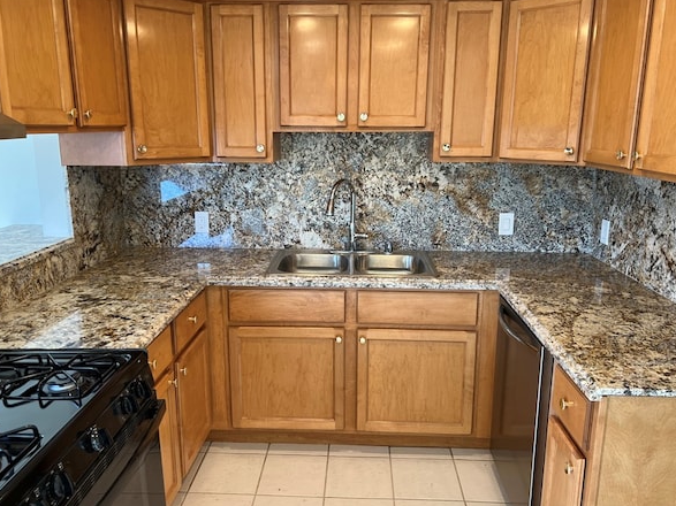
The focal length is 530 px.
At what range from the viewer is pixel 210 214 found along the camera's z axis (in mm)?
2954

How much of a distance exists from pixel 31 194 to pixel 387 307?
5.54ft

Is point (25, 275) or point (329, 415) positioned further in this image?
point (329, 415)

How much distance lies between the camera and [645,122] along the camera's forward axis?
5.82ft

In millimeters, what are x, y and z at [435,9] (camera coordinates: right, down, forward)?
(448, -1116, 2416)

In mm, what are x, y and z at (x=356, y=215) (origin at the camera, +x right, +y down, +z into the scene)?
(102, -207, 2929)

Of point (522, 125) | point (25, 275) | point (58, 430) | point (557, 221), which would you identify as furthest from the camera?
point (557, 221)

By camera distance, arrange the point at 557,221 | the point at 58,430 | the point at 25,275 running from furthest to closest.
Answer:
the point at 557,221, the point at 25,275, the point at 58,430

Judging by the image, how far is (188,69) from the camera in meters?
2.45

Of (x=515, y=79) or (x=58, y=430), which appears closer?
(x=58, y=430)

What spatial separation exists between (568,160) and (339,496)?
5.87 ft

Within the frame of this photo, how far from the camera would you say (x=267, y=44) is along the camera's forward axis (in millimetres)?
2475

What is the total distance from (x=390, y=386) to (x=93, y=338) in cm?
140

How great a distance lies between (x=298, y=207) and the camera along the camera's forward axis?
115 inches

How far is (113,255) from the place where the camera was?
2810mm

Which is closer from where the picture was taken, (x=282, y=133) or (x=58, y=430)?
(x=58, y=430)

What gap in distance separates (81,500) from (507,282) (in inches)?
71.5

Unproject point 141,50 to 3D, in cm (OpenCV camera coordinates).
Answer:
(-86, -88, 229)

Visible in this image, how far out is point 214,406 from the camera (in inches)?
102

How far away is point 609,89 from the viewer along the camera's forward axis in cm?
205

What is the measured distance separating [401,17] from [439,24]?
18 centimetres

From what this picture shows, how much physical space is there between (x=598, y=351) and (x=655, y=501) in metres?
0.42

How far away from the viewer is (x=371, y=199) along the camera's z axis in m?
2.91
